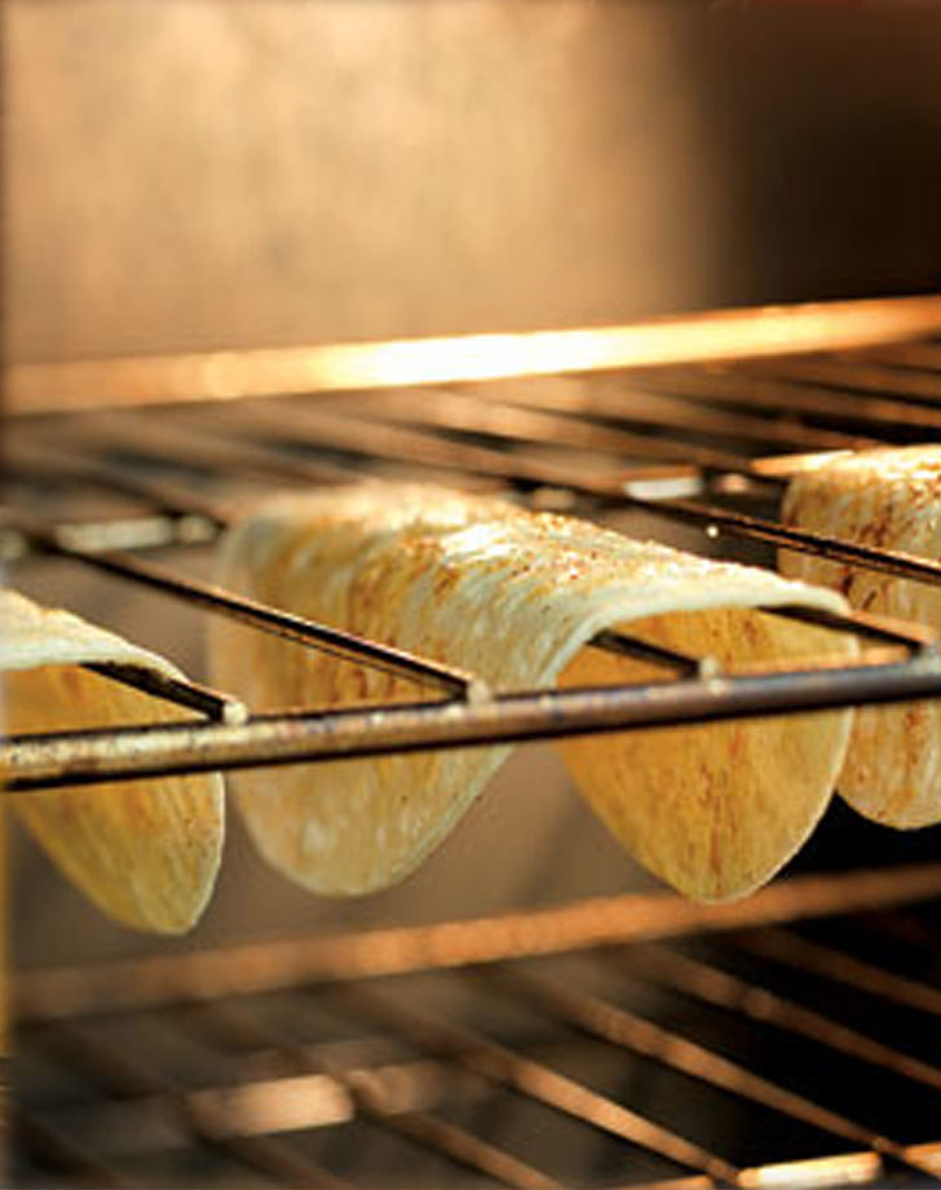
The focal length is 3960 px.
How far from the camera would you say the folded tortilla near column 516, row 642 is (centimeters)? 75.7 cm
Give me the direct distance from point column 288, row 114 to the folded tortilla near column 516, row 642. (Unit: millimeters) 391 mm
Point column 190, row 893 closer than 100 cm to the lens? Yes
